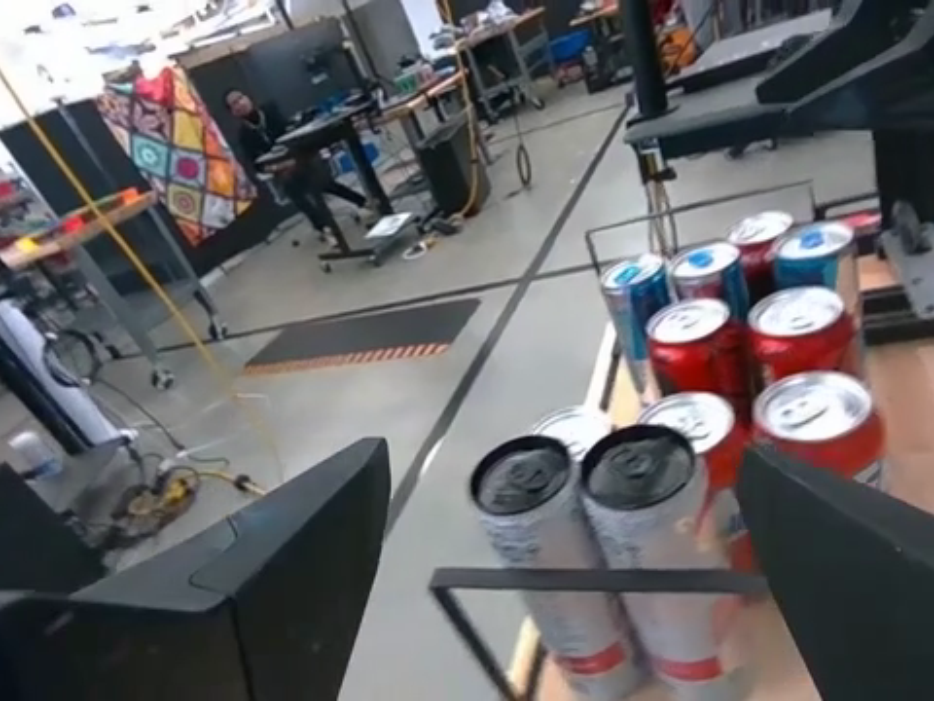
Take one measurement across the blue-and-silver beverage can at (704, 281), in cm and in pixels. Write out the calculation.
Physical span ≈ 5.4 cm
Endpoints: (672, 281), (746, 281)
Apparent span = 746 - 672 = 74 px
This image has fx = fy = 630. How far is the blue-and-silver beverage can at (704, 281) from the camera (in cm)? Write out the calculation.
Distance = focal length × physical span / apparent span = 630 × 5.4 / 74 = 46.0 cm
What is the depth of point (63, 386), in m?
2.934
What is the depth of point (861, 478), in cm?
30.5
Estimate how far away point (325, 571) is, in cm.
7.8
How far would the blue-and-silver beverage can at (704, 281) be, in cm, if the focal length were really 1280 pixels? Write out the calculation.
Distance = focal length × physical span / apparent span = 1280 × 5.4 / 74 = 93.4 cm
